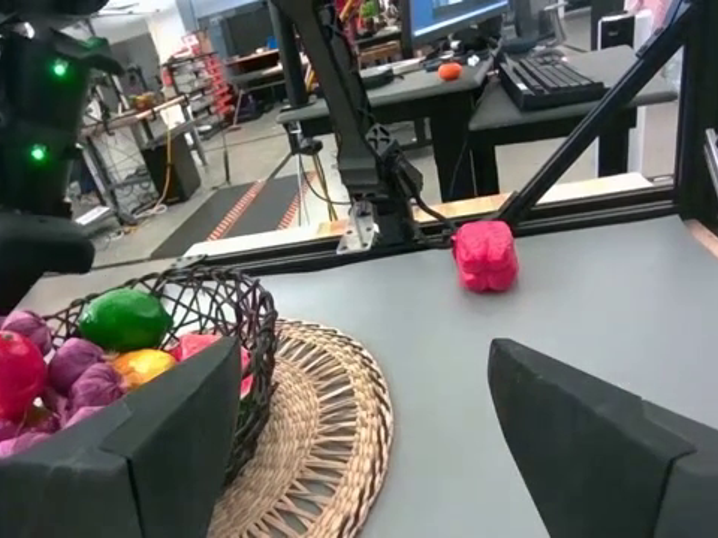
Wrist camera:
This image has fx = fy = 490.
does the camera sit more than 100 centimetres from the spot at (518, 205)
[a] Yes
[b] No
[b]
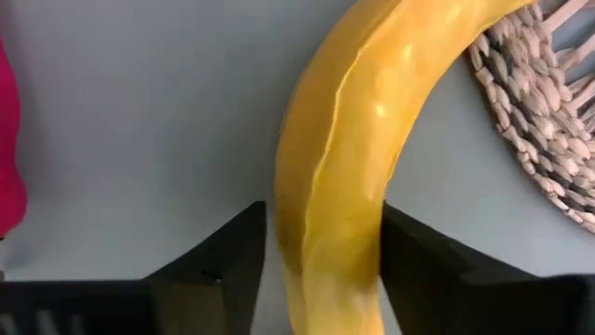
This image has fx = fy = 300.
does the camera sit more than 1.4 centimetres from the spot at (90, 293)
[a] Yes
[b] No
[a]
